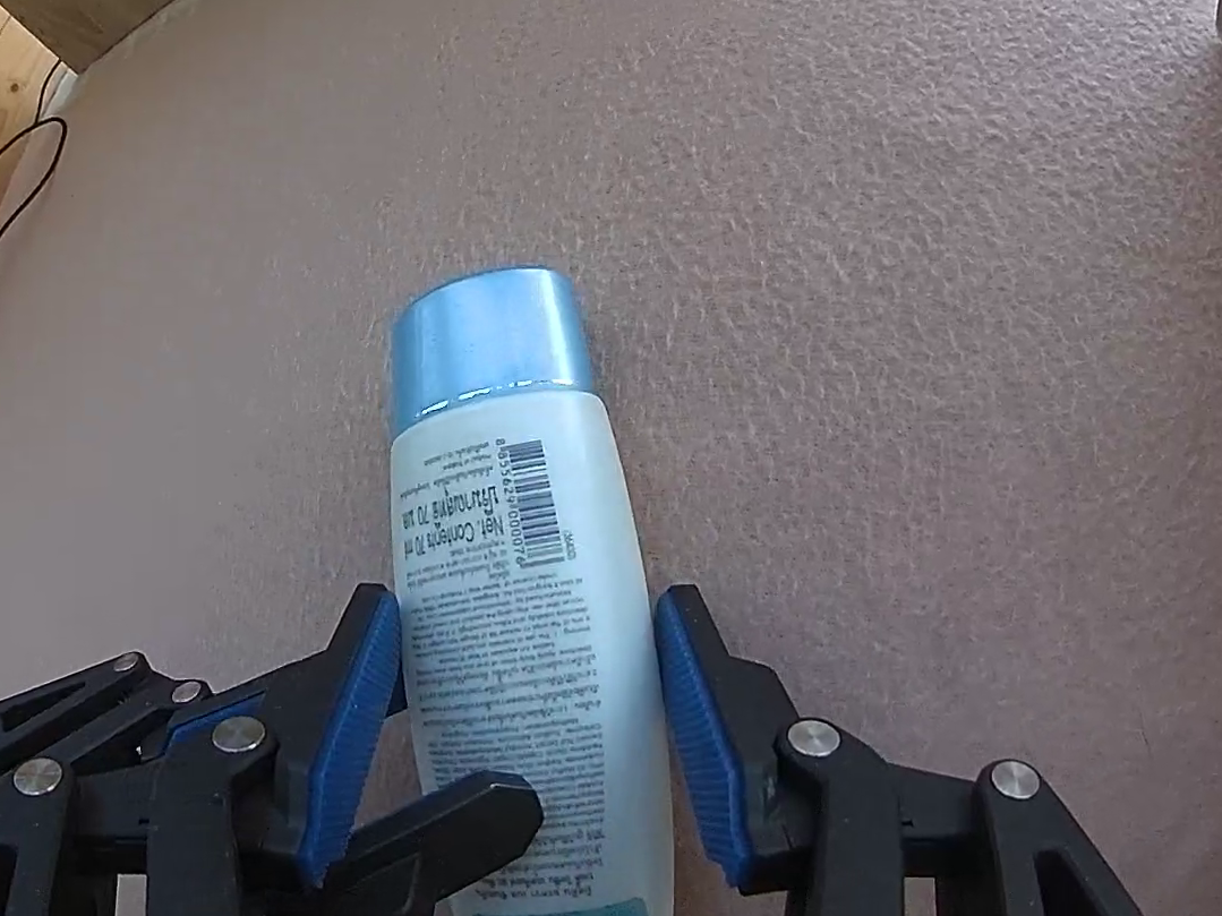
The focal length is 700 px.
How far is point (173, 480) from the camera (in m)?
0.221
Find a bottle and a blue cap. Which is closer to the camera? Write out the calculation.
Bottle: at (529, 656), depth ≈ 10.8 cm
Blue cap: at (492, 334), depth ≈ 13.0 cm
Depths: 10.8 < 13.0
Closer: bottle
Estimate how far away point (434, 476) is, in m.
0.123
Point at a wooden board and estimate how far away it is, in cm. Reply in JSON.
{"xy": [0, 104], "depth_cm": 48.6}
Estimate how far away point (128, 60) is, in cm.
40.8
